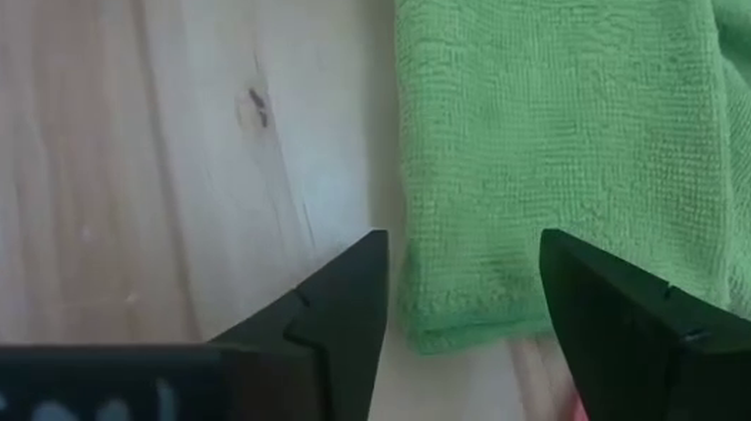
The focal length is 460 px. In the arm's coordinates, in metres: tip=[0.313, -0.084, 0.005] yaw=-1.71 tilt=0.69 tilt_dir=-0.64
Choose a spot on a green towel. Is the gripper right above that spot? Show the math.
Green towel: pixel (637, 66)
Where the gripper would land: (456, 245)
Gap right in the image ≈ 0.056 m
Gap up in the image ≈ 0.053 m
Image right, in the arm's axes = (cos(yaw), sin(yaw)) = (cos(-1.71), sin(-1.71)) = (-0.139, -0.990)
Image up, in the arm's axes = (-sin(yaw), cos(yaw)) = (0.990, -0.139)
Move = gap right × image right + gap up × image up = 0.056 × (-0.139, -0.990) + 0.053 × (0.990, -0.139) = (0.045, -0.063) m
New position = tip + move = (0.313, -0.084) + (0.045, -0.063) = (0.358, -0.147) m
Distance to move = √(0.045² + (-0.063)²) = 0.077 m
Lined up (within 0.02 m)? 0.077 ≥ 0.02, so no
